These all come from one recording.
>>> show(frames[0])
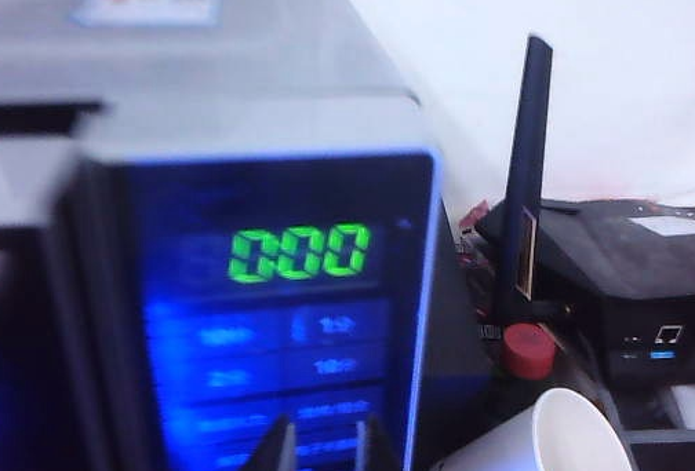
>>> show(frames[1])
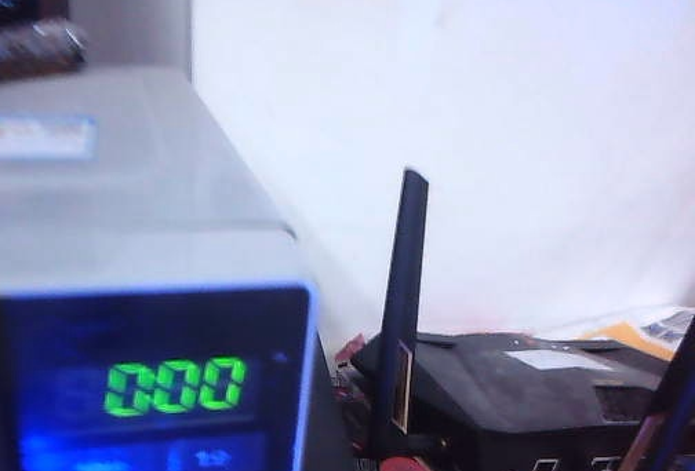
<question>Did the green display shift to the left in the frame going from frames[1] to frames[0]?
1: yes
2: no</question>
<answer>2</answer>
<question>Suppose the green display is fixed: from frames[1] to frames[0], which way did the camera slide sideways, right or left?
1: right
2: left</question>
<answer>2</answer>
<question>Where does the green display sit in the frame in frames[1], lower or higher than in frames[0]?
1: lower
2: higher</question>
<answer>1</answer>
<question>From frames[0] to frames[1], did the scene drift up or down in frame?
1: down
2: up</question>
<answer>1</answer>
